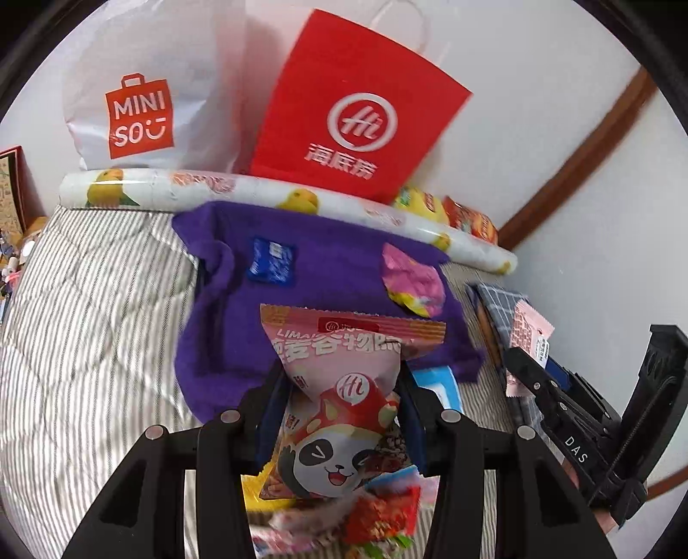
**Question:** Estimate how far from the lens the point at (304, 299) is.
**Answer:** 286 mm

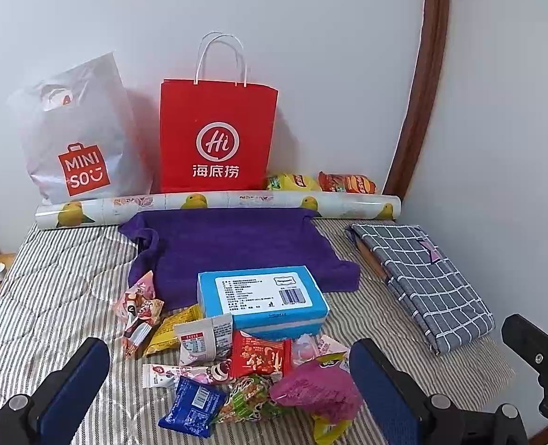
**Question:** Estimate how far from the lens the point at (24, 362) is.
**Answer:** 225 mm

